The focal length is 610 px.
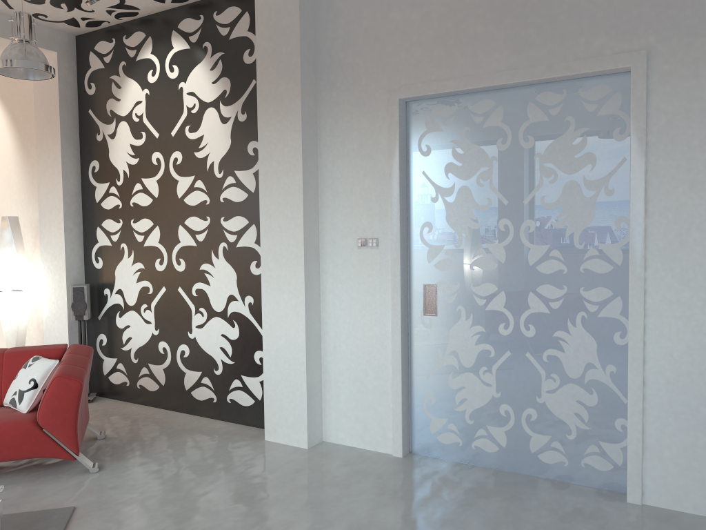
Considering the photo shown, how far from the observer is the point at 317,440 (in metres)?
4.57

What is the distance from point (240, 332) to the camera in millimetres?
5006

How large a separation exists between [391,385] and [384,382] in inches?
2.2

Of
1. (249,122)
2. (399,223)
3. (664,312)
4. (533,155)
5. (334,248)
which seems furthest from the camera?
(249,122)

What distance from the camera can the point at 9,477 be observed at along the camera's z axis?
4012 millimetres

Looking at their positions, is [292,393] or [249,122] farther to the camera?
[249,122]

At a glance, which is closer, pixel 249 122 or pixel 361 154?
pixel 361 154

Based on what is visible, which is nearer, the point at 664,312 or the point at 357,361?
the point at 664,312

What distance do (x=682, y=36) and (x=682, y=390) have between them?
6.28 feet

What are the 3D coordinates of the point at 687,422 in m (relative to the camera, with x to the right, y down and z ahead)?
(1.84, 0.87, 3.36)

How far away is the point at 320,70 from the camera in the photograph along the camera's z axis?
4.47 metres

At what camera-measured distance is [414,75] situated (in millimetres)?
4086

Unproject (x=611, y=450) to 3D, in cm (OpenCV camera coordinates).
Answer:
(155, 111, 365)

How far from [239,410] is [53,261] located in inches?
98.1

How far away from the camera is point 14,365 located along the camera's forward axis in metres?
4.48

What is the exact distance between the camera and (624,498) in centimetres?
357

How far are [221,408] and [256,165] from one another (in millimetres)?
2051

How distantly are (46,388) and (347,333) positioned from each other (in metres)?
2.03

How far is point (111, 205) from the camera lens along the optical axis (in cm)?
576

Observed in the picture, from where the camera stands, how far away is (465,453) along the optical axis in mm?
4140

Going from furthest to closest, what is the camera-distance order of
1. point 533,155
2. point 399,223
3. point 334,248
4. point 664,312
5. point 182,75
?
point 182,75 → point 334,248 → point 399,223 → point 533,155 → point 664,312

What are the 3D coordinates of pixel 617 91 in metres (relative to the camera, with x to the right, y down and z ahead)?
(1.53, -1.00, 3.53)

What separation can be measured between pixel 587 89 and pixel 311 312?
92.5 inches
